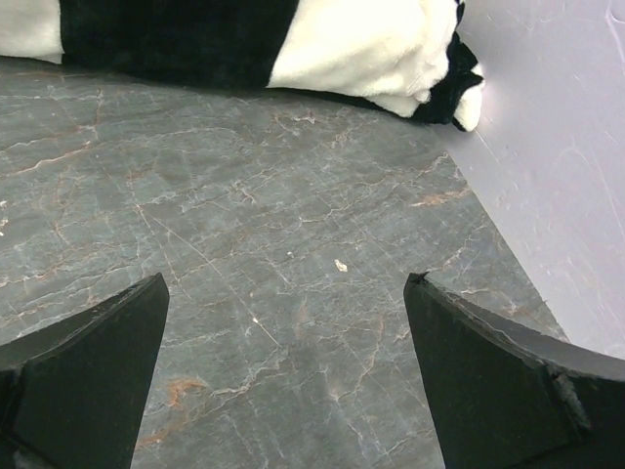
Operator: nearer the camera? the spot at pixel <621, 333> or the spot at pixel <75, 292>
Robot: The spot at pixel <75, 292>.
Operator: Is the spot at pixel <68, 370> less than 17 cm from the camera?
Robot: Yes.
Operator: depth from camera for the spot at pixel <12, 175>
Robot: About 24.7 cm.
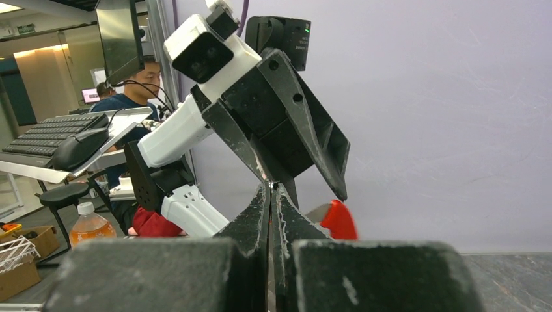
Operator: nearer the camera? the spot at pixel <153, 48> or the spot at pixel <329, 164>
Robot: The spot at pixel <329, 164>.
Operator: Is the spot at pixel <74, 85> less than 900 cm from the camera?
Robot: Yes.
Operator: depth from camera for the spot at pixel <442, 25>
Robot: About 57.7 cm.
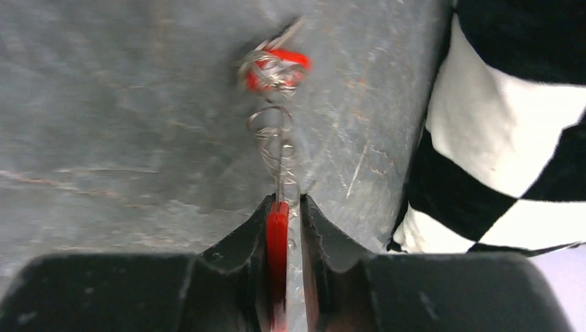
Operator: nearer the camera? the spot at pixel <483, 49> or the spot at pixel <175, 28>
Robot: The spot at pixel <175, 28>.
Operator: Is the spot at pixel <191, 83> less than 9.4 cm from the camera?
Robot: No.
Operator: depth from camera for the spot at pixel <17, 68>
Robot: About 8.4 cm.
